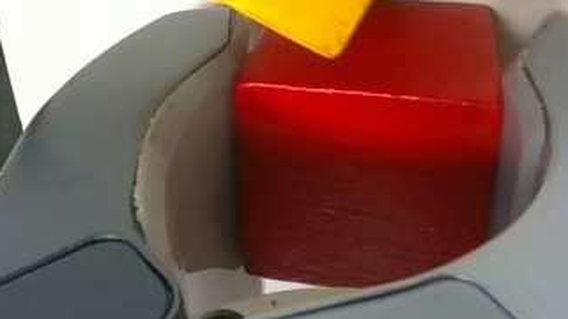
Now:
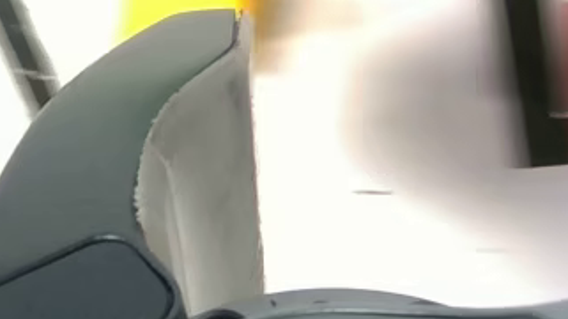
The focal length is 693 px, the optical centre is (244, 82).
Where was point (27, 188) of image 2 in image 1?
on the gripper
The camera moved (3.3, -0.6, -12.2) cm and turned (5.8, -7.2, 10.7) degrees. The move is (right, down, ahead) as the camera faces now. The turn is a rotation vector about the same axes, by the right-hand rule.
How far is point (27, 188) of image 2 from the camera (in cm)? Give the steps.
Same point in image 1: it moves with the camera, so can't triangulate
Estimated depth ≈ 8.3 cm
